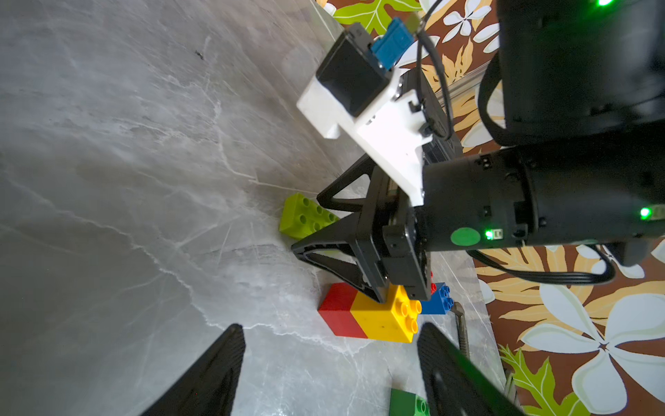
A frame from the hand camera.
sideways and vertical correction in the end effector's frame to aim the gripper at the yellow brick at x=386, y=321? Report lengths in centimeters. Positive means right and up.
[4.1, -5.9]

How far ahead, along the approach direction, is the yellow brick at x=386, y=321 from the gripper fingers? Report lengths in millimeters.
53

